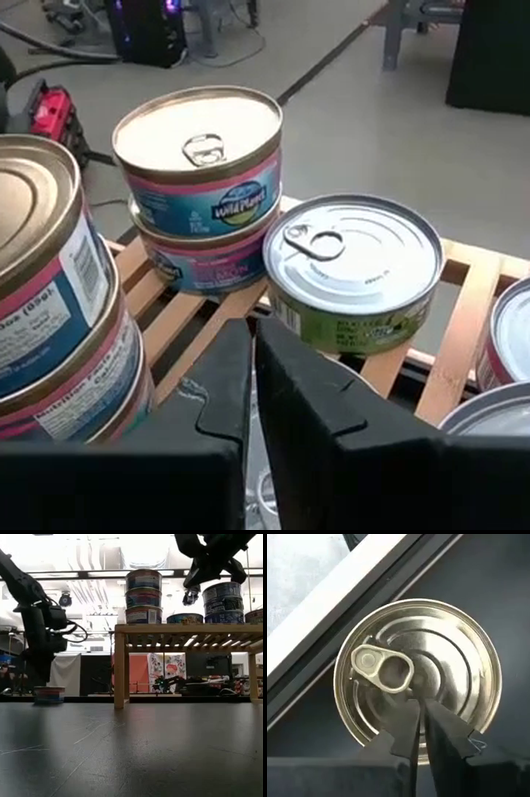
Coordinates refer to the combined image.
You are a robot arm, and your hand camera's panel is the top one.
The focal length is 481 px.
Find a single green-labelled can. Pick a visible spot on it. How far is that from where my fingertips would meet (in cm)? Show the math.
Where the fingertips would meet: at (261, 344), depth ≈ 10.9 cm
Single green-labelled can: at (362, 280), depth ≈ 22.1 cm
Forward = object depth − fingertip depth = 22.1 − 10.9 = 11.2 cm
Right of the fingertips ≈ 5.8 cm
Down from the fingertips ≈ -1.0 cm
Total distance = √(forward² + right² + down²) = √(11.2² + 5.8² + (-1.0)²) = 12.7 cm
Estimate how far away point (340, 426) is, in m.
0.06
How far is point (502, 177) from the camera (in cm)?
205.3
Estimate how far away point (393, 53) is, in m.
2.91
